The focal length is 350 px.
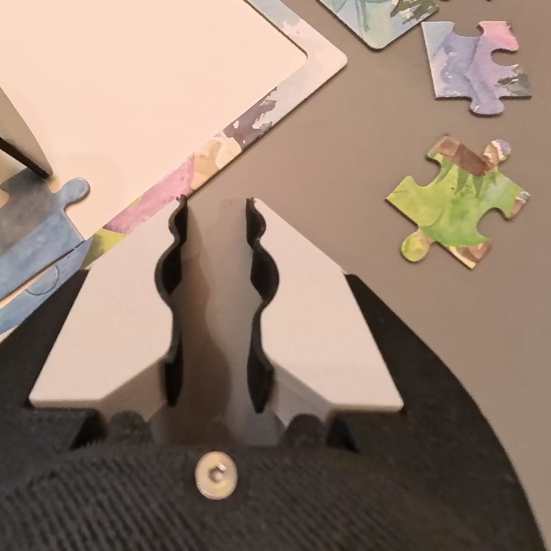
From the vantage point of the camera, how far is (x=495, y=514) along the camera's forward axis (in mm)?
60

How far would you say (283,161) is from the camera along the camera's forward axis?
0.524ft

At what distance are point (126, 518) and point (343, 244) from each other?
0.13 m

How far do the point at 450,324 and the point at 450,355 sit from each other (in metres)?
0.01

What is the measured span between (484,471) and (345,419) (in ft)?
0.07

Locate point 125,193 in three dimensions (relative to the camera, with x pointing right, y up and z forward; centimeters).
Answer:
(-6.8, 3.7, 14.5)

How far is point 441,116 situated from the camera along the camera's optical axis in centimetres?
17.6

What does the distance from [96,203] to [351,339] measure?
0.12 meters

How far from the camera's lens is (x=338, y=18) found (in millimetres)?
175

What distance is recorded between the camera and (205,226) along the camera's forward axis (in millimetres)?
149

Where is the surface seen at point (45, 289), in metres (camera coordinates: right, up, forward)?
(-0.096, -0.005, 0.134)

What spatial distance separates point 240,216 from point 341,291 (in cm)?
7.5

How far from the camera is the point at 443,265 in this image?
0.540 ft

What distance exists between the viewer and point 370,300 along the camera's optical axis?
9.1 centimetres

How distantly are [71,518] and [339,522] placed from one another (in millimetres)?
35

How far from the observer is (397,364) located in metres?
0.08

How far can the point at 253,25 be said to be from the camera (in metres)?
0.17

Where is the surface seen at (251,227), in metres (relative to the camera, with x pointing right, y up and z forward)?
(-0.010, 0.019, 0.131)
